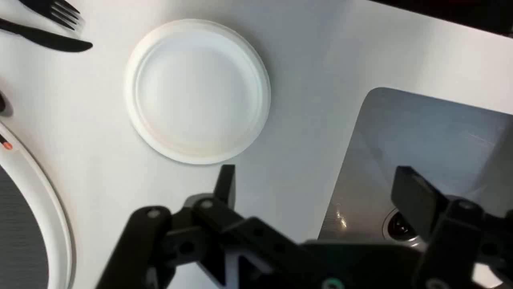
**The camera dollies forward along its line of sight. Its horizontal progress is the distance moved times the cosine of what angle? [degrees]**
71

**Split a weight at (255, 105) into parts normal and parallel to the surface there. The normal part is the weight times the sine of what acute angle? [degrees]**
67

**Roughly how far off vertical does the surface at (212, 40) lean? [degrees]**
63

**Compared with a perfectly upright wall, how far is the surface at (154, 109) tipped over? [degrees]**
81

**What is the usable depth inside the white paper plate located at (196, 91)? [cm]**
1.1

